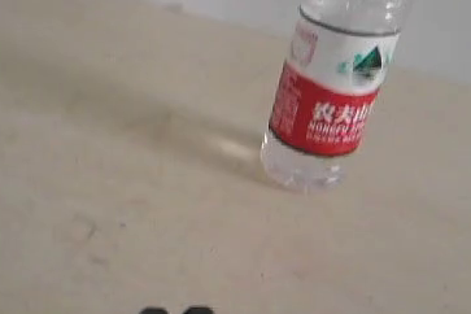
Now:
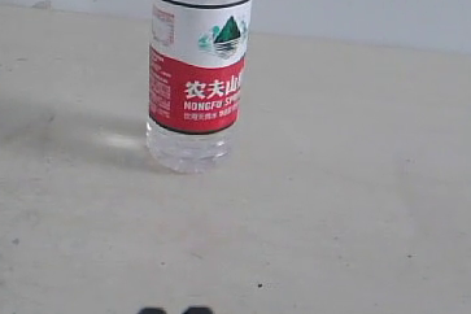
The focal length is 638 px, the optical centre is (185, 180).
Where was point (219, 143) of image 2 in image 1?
[334, 168]
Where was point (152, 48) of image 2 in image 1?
[287, 65]
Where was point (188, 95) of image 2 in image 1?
[315, 116]
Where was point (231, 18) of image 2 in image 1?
[376, 49]
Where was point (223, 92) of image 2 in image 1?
[351, 119]
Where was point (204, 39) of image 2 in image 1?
[344, 64]
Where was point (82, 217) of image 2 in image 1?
[188, 215]
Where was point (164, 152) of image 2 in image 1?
[276, 167]
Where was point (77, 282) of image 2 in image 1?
[176, 276]
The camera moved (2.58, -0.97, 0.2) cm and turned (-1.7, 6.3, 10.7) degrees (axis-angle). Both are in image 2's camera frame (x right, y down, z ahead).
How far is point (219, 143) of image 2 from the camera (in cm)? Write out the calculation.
Match in image 1: (334, 168)
Lens distortion: small
Without the rotation = (334, 168) rotated by (1.7, -6.3, -10.7) degrees = (256, 129)
Disparity in x = 256 - 219 = 37 px
Pixels from centre = 256 - 185 = 71 px
Depth = (focal length * move right - pixels from centre * move ahead) / disparity = (638 * 2.58 - 71 * 0.2) / 37 = (1646.04 - 14.2) / 37 = 1631.84 / 37 = 44.1 cm
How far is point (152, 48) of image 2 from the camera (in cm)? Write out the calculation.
Match in image 1: (287, 65)
Lens distortion: small
Without the rotation = (287, 65) rotated by (1.7, -6.3, -10.7) degrees = (192, 36)
Disparity in x = 192 - 152 = 40 px
Pixels from centre = 192 - 185 = 7 px
Depth = (focal length * move right - pixels from centre * move ahead) / disparity = (638 * 2.58 - 7 * 0.2) / 40 = (1646.04 - 1.4) / 40 = 1644.64 / 40 = 41.1 cm
